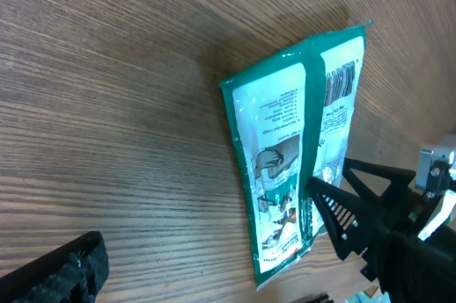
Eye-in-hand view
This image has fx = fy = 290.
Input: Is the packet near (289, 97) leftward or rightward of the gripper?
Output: right
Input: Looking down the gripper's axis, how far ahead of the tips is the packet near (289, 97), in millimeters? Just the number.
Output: 135
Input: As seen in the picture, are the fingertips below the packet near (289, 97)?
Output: yes
